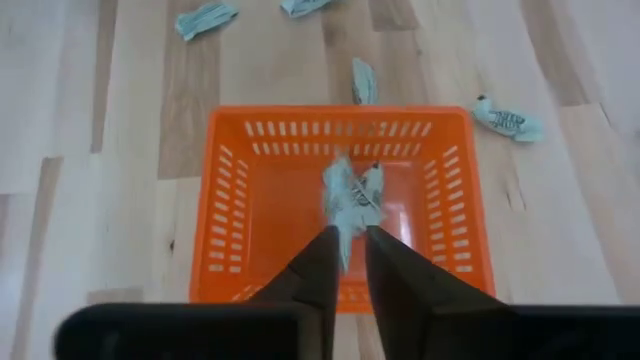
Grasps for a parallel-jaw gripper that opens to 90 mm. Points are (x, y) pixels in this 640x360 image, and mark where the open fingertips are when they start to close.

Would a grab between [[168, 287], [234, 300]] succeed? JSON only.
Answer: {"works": false, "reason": "off_balance"}

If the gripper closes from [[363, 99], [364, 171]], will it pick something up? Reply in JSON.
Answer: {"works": true}

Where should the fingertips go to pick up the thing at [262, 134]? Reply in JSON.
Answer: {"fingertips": [[195, 192], [256, 203]]}

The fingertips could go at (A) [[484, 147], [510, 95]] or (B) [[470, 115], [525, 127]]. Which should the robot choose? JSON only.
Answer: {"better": "A", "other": "finger_hits_object"}

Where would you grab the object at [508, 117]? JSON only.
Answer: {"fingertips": [[488, 143], [506, 99]]}

